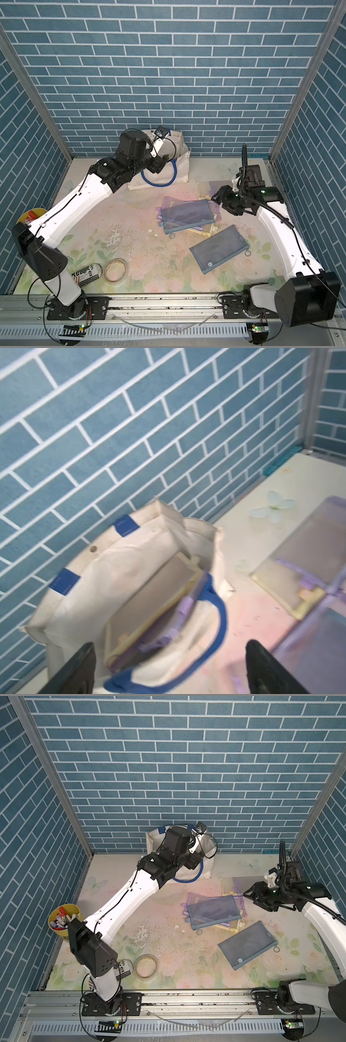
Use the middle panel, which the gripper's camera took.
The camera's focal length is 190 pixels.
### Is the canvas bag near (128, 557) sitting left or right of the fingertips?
My answer: left.

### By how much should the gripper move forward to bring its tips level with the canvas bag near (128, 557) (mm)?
283mm or so.

